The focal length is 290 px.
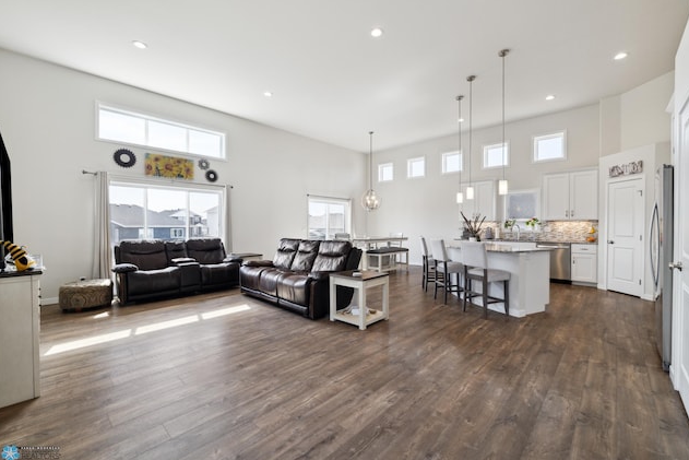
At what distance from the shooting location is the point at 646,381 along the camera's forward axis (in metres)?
2.27

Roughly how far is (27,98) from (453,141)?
862 cm

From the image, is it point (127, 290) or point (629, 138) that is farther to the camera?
point (629, 138)

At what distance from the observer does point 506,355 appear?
2.73 metres

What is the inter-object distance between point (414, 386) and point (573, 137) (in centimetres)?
674

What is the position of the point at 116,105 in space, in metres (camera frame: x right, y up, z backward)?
(-3.99, 2.18, -5.07)

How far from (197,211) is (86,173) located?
1.89 meters

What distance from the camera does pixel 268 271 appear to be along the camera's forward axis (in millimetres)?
4526

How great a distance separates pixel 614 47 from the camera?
3.99 meters

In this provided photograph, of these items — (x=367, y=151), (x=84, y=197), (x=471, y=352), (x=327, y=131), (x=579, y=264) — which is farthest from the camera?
(x=367, y=151)

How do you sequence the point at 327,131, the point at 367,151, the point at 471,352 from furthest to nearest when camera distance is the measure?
the point at 367,151
the point at 327,131
the point at 471,352

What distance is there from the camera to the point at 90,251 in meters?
4.86

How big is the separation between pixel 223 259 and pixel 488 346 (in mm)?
4936

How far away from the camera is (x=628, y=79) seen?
4.89 metres

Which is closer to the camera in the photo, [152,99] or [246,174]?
[152,99]

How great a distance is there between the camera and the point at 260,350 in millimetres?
2863

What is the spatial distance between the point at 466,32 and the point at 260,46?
273 cm

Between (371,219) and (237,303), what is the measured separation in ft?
20.8

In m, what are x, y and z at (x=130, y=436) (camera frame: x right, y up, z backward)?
(-1.23, -1.19, -1.67)

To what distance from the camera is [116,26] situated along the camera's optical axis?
3578 millimetres

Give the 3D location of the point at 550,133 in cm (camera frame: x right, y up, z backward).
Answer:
(463, 215, -648)

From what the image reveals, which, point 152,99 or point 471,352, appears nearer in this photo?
point 471,352

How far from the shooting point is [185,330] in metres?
3.39
